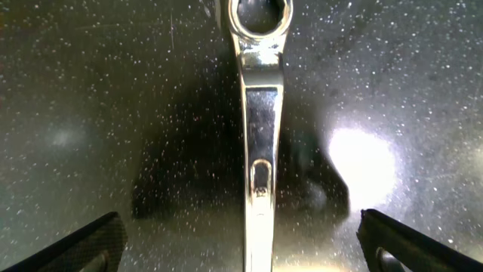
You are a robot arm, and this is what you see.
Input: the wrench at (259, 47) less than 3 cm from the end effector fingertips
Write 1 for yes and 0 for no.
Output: 0
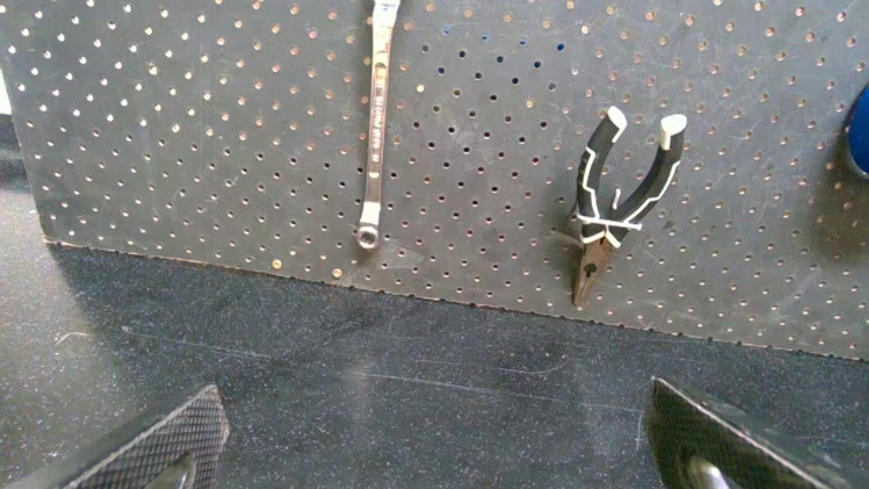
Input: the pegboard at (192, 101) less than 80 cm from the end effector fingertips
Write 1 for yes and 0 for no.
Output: 1
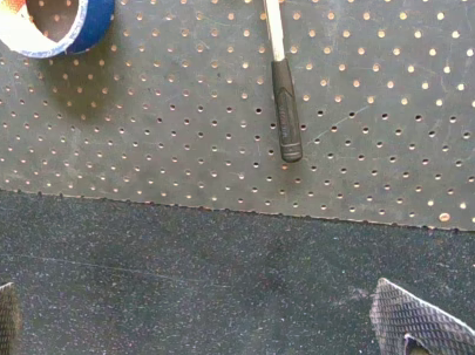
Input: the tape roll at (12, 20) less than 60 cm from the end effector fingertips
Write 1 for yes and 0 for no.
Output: 1
